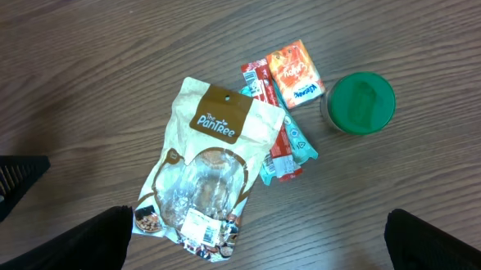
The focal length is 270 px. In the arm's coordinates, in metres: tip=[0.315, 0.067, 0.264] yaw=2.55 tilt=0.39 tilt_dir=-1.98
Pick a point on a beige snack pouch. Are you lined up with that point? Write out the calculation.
Beige snack pouch: pixel (224, 124)
Going straight down, the gripper lands at: (275, 143)
Gap right in the image ≈ -0.065 m
Gap up in the image ≈ 0.023 m
Image right, in the arm's axes = (cos(yaw), sin(yaw)) = (cos(2.55), sin(2.55)) = (-0.830, 0.558)
Image up, in the arm's axes = (-sin(yaw), cos(yaw)) = (-0.558, -0.830)
Move = gap right · image right + gap up · image up = -0.065 · (-0.830, 0.558) + 0.023 · (-0.558, -0.830) = (0.041, -0.055) m
Goal = tip + move = (0.315, 0.067) + (0.041, -0.055) = (0.356, 0.012) m
Length of the move = √(0.041² + (-0.055)²) = 0.069 m
Lined up (within 0.02 m)? 0.069 ≥ 0.02, so no
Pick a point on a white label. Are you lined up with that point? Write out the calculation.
White label: pixel (201, 227)
Going straight down, the gripper lands at: (275, 143)
Gap right in the image ≈ -0.096 m
Gap up in the image ≈ -0.113 m
Image right, in the arm's axes = (cos(yaw), sin(yaw)) = (cos(2.55), sin(2.55)) = (-0.830, 0.558)
Image up, in the arm's axes = (-sin(yaw), cos(yaw)) = (-0.558, -0.830)
Move = gap right · image right + gap up · image up = -0.096 · (-0.830, 0.558) + (-0.113) · (-0.558, -0.830) = (0.143, 0.040) m
Goal = tip + move = (0.315, 0.067) + (0.143, 0.040) = (0.458, 0.107) m
Length of the move = √(0.143² + 0.040²) = 0.148 m
Lined up (within 0.02 m)? 0.148 ≥ 0.02, so no
